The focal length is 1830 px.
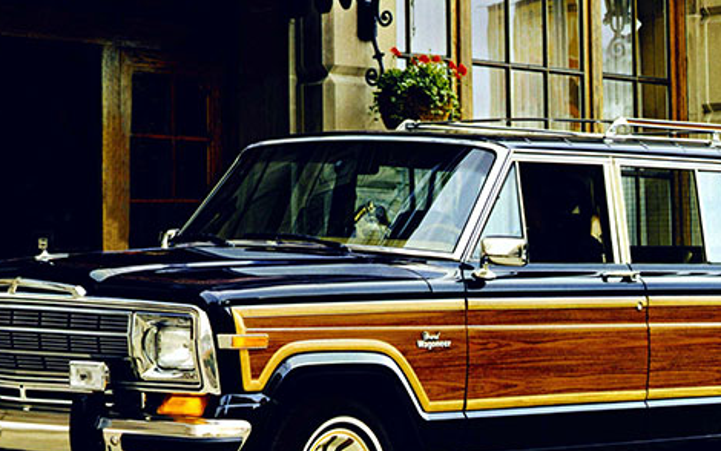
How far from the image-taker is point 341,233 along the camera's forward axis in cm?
794

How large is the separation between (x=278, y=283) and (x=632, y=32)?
9.38m

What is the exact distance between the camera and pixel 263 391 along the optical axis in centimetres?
687

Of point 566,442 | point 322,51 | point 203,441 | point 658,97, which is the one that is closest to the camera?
point 203,441

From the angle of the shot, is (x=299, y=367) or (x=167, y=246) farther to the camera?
(x=167, y=246)

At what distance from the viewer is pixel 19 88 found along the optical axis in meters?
13.4

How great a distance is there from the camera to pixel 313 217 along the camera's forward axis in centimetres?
808

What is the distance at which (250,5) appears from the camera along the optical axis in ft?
44.1

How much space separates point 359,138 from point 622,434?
1798 millimetres

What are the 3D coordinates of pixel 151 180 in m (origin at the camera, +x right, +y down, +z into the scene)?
(-1.57, -0.34, 13.69)

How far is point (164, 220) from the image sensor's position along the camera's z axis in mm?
13706

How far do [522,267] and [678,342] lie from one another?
1.03 meters

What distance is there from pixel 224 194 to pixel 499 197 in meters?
1.45

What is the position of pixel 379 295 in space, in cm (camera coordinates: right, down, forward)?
(8, 28, 735)

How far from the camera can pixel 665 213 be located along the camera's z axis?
8.77 metres

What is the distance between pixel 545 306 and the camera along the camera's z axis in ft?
26.2

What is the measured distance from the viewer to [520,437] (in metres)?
7.84

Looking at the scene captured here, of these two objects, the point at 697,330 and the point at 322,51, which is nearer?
the point at 697,330

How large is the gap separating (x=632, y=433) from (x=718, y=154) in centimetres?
166

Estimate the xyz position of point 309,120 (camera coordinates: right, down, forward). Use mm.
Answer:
(-376, -770, 13393)

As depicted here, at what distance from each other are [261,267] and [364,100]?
6.29 meters

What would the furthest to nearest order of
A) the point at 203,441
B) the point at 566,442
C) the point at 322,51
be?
the point at 322,51 → the point at 566,442 → the point at 203,441

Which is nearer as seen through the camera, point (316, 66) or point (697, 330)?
point (697, 330)
